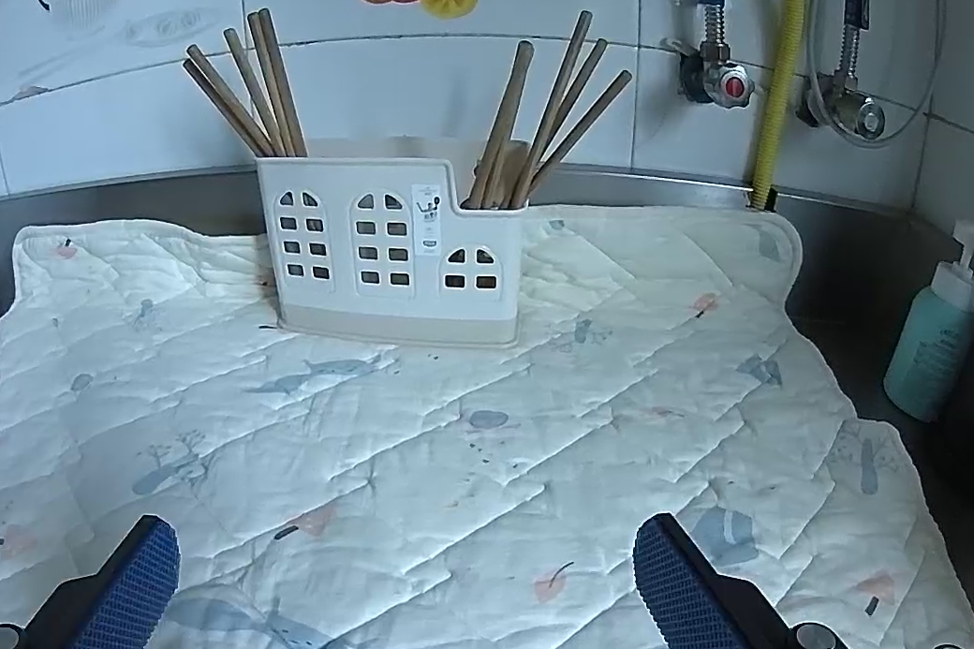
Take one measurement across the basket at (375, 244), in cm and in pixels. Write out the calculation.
True size ≈ 15.6 cm
Edges: (389, 139), (389, 341)
Size in pixels = 341 − 139 = 202 px
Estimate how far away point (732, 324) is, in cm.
43.7
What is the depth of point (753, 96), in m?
0.39
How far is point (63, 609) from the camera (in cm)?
7.4
